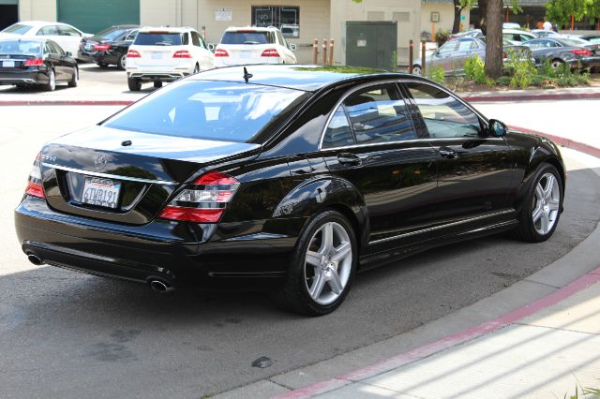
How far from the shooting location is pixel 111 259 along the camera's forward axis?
571 cm

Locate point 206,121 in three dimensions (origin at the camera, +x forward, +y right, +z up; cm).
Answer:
(649, -65, 55)

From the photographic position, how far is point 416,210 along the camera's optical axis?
23.2 ft

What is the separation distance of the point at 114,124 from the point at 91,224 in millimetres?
1155

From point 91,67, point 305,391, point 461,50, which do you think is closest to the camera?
point 305,391

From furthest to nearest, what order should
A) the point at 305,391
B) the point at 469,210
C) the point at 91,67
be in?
the point at 91,67 > the point at 469,210 > the point at 305,391

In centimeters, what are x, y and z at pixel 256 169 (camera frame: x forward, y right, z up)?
(580, -27, 18)

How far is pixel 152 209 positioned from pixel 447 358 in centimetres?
196

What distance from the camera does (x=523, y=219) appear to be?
332 inches

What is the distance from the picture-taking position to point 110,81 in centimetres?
3055

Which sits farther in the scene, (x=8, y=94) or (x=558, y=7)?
(x=558, y=7)

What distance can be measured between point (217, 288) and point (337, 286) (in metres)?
0.99

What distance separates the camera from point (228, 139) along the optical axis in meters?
6.13

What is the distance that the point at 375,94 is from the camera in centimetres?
703

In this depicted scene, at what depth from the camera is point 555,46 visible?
1264 inches

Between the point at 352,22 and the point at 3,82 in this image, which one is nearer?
the point at 3,82

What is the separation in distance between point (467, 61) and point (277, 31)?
580cm

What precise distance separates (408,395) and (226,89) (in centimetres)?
300

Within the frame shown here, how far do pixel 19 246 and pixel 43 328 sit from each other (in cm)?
222

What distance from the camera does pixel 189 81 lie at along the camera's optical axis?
7164 mm

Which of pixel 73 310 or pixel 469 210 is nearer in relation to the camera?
pixel 73 310

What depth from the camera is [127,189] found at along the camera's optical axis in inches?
224

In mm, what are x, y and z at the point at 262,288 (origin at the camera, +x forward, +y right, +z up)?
(5930, -243, -572)
